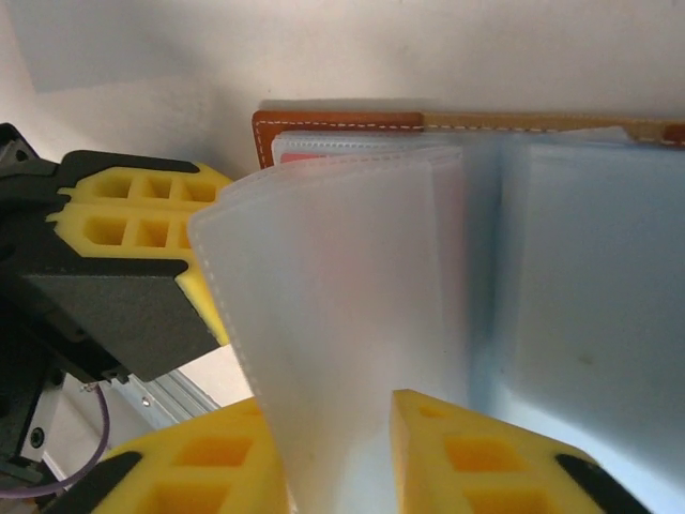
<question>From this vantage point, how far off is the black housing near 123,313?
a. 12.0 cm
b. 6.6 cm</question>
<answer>a</answer>
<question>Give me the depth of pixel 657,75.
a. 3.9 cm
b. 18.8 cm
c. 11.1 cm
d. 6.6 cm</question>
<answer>d</answer>
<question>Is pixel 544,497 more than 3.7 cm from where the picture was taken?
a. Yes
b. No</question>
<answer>a</answer>
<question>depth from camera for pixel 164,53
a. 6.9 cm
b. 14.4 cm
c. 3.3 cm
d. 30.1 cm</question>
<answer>b</answer>
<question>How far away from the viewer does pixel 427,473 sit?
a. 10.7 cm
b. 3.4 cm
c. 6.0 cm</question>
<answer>c</answer>
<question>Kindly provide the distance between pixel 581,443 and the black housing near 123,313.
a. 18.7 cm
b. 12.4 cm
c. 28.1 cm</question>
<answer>b</answer>
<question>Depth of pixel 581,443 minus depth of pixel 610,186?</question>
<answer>2.4 cm</answer>
